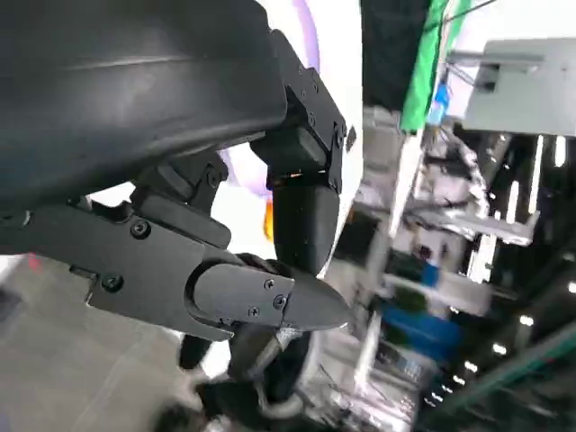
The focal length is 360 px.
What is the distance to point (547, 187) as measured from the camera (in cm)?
427.0

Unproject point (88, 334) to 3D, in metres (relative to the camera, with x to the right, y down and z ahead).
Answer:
(-0.633, 0.365, 1.089)

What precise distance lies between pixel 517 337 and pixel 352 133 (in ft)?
14.018

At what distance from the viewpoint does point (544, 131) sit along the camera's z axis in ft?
3.955

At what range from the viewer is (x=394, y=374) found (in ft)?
15.928

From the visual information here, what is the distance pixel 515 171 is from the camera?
15.037 ft

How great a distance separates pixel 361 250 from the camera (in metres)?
2.607

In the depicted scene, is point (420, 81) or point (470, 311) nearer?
point (420, 81)

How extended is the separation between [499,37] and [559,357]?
116.68 inches

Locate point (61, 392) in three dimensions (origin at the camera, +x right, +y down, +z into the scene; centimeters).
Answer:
(-69.3, 52.9, 105.1)

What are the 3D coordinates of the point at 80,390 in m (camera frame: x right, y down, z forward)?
(-0.676, 0.553, 1.115)

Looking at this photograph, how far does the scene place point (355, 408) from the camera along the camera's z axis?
318.4cm

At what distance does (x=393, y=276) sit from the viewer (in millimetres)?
4936

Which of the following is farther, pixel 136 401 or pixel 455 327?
pixel 455 327

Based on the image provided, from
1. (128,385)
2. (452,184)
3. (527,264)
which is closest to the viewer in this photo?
(128,385)

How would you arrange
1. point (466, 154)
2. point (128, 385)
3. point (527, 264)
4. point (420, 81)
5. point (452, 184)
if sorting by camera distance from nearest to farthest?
point (420, 81) < point (128, 385) < point (466, 154) < point (452, 184) < point (527, 264)

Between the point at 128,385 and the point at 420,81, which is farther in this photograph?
the point at 128,385

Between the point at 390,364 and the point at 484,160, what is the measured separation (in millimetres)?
3464

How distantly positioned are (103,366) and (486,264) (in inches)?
182.56

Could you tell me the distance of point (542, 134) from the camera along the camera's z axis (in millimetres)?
1211

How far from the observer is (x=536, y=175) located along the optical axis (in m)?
4.334

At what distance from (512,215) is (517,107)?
373.7 cm

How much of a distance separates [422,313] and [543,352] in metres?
1.650
